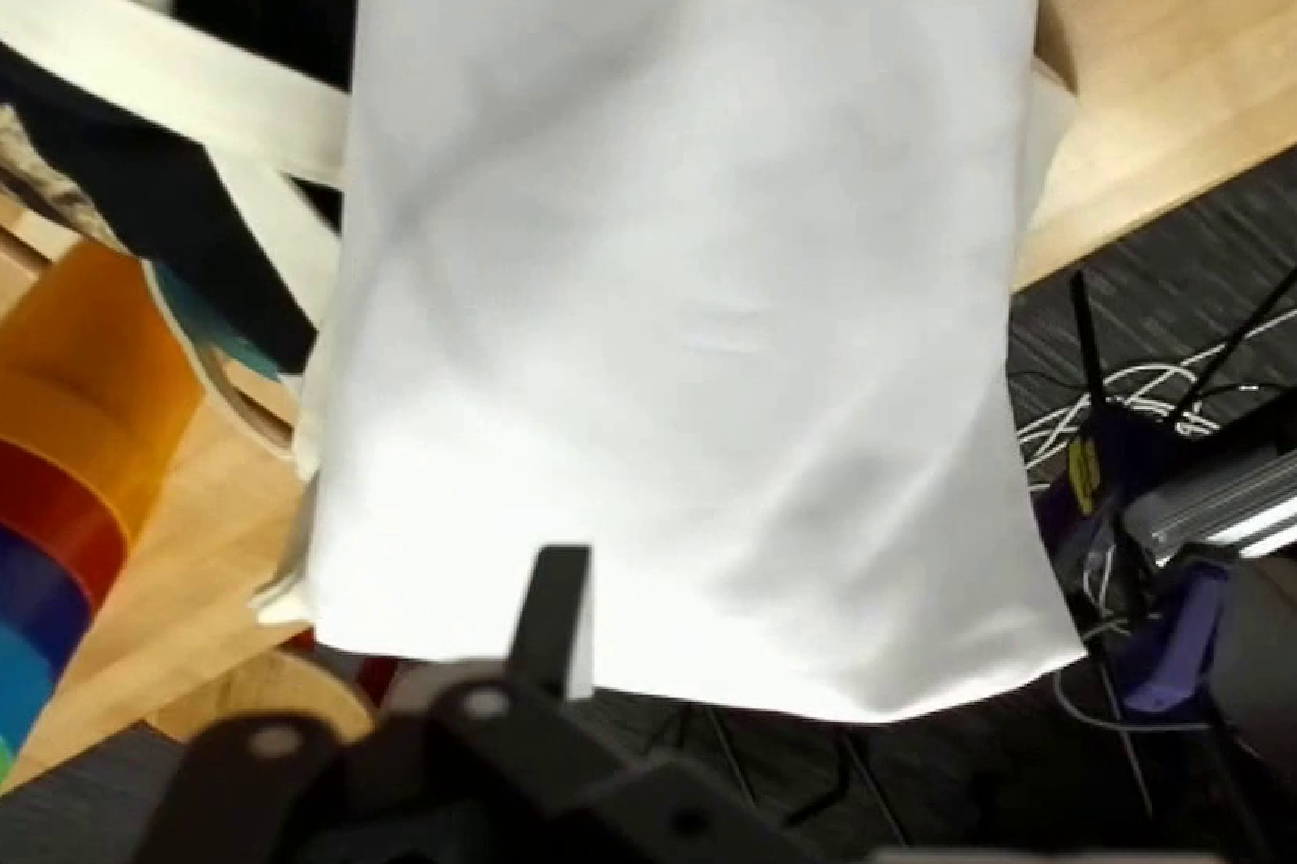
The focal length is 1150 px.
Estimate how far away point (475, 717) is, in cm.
10.9
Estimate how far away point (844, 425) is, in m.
0.30
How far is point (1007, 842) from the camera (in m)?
2.78
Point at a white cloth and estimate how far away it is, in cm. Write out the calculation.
Location: (697, 147)
Edges: (332, 314), (1005, 314)
Size in the image = 1005 - 332 = 673 px
True size ≈ 16.9 cm
Distance = focal length × true size / size in the image = 1150 × 16.9 / 673 = 28.9 cm
